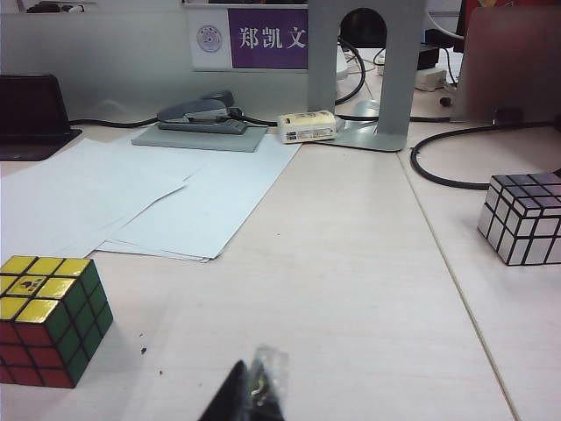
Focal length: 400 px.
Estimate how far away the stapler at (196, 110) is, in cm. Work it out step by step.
Real size ≈ 11.2 cm
Edge pixels: (166, 108), (240, 113)
Size in pixels = √((240 - 166)² + (113 - 108)²) = 74 px
Depth = focal length · real size / size in pixels = 400 · 11.2 / 74 = 60.5 cm
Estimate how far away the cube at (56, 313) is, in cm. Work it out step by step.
Real size ≈ 8.0 cm
Edge pixels: (56, 258), (56, 387)
Size in pixels = 387 - 258 = 129 px
Depth = focal length · real size / size in pixels = 400 · 8.0 / 129 = 24.8 cm
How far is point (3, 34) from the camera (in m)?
0.593
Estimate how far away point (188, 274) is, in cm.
33.5
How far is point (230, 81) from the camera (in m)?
0.607
